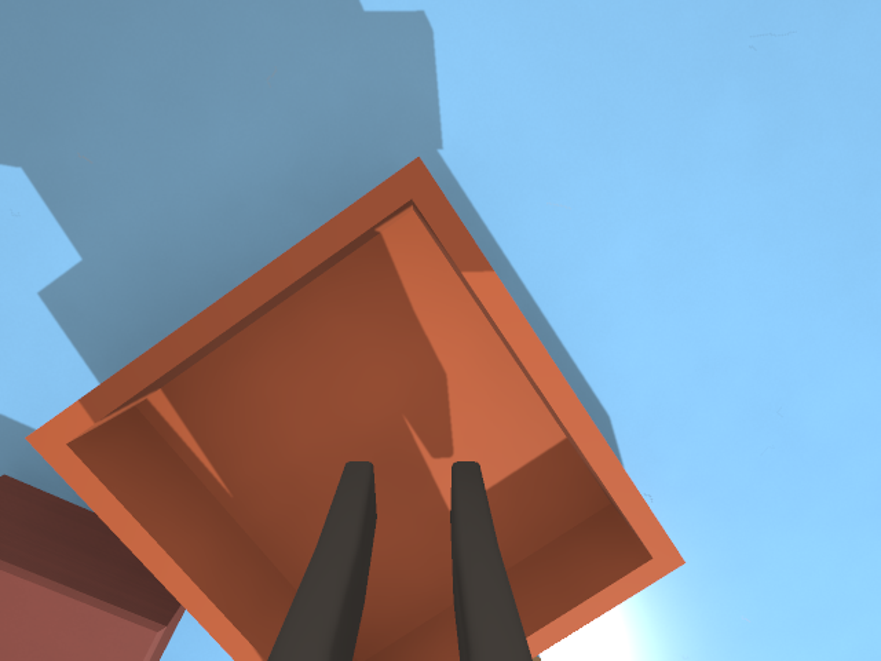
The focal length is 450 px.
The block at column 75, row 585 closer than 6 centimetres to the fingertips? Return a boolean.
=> False
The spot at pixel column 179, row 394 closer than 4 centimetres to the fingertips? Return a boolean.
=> False
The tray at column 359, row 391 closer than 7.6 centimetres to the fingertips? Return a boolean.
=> True
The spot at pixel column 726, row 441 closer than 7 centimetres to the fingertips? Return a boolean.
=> False
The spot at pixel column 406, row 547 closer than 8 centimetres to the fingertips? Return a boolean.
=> True
